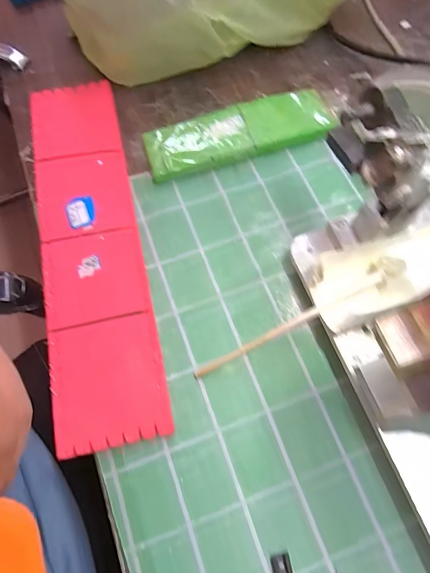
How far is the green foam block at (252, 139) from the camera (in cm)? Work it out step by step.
Edge pixels: (148, 161), (333, 110)
Physical size ≈ 18.0 cm
Size in the image = sqrt((333 - 148)^2 + (161 - 110)^2) = 192 px
Focal length ≈ 370 px
Distance from the camera = focal length * physical size / size in the image = 370 * 18.0 / 192 = 34.7 cm
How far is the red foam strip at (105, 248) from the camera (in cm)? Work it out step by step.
Edge pixels: (65, 88), (115, 447)
Physical size ≈ 30.5 cm
Size in the image = sqrt((115 - 65)^2 + (447 - 88)^2) = 362 px
Distance from the camera = focal length * physical size / size in the image = 370 * 30.5 / 362 = 31.2 cm
